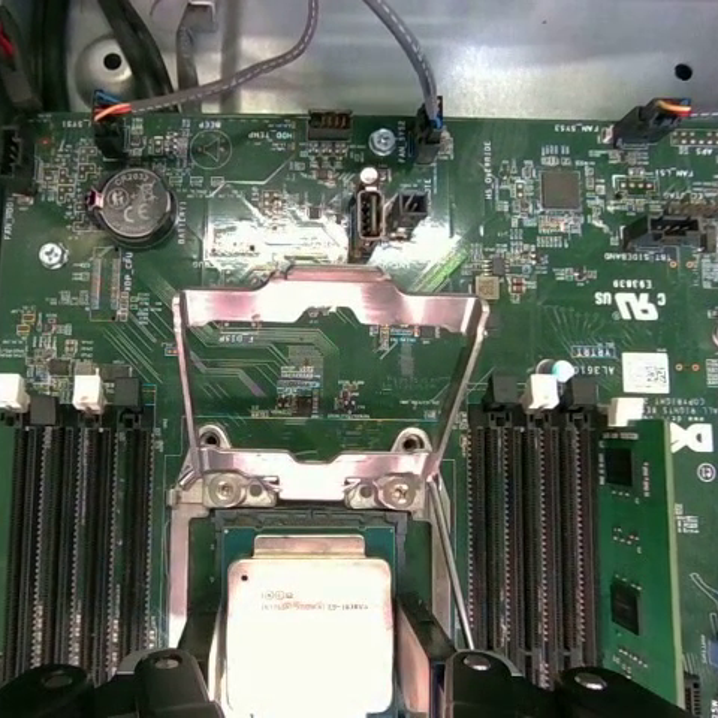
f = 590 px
What vertical direction in the picture is the green circuit board seen at (533, 201) from the white sticker seen at (645, 374), up or down?
up
Where is the green circuit board seen at (533, 201) relative to the white sticker seen at (645, 374) in the image, left or right?
left
Fingers open to 1 in. Is the white sticker seen at (645, 374) narrow enough for them? Reply YES or NO.
YES.
